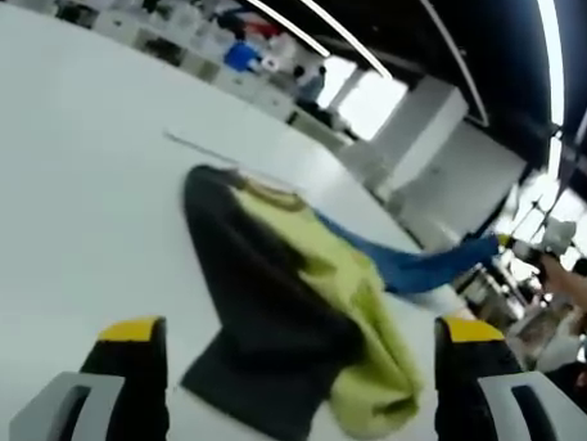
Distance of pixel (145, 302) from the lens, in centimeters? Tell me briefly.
In camera coordinates, pixel (145, 302) has a depth of 15.8 cm.
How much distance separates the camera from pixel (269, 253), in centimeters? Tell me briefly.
Pixel (269, 253) appears at a camera distance of 23.0 cm.
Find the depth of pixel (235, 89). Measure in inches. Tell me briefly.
The distance from the camera to pixel (235, 89) is 81.7 in.
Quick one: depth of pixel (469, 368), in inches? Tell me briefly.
From the lens, pixel (469, 368) is about 2.6 in away.
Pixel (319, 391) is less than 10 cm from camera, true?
no
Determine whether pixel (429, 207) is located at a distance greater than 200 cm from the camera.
yes
